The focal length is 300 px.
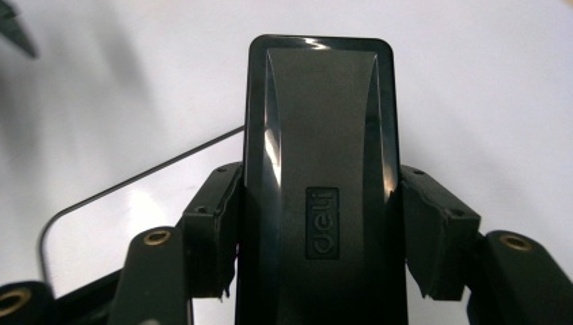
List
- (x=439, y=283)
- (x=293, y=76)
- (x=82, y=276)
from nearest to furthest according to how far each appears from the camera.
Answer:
(x=439, y=283) < (x=293, y=76) < (x=82, y=276)

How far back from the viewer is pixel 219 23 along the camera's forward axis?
0.778 ft

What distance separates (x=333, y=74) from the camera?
0.276 feet

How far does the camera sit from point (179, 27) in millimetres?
237

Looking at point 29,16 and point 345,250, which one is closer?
point 345,250

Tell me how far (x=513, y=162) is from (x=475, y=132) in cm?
2.8

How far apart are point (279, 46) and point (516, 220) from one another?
0.558ft

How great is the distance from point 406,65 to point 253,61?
16.3 centimetres

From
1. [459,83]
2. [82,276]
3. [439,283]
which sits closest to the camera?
[439,283]

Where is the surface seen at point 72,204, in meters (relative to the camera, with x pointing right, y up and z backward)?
(-0.136, -0.027, -0.186)

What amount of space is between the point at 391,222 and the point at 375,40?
5.2 centimetres

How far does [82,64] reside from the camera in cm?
22.9

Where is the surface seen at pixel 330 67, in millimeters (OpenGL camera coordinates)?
(13, 27, -84)

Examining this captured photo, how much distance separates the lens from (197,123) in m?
0.203

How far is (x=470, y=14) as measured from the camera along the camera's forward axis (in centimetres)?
22.5

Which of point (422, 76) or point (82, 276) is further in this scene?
point (422, 76)

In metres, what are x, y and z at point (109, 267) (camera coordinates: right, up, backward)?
(-0.101, -0.060, -0.168)

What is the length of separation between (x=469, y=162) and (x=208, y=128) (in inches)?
6.64

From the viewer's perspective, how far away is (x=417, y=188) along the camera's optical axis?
75 millimetres

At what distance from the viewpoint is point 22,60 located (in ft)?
0.767

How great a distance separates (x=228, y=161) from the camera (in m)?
0.188

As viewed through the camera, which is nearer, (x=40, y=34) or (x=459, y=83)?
(x=459, y=83)

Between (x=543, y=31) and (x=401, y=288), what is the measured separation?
0.247 metres
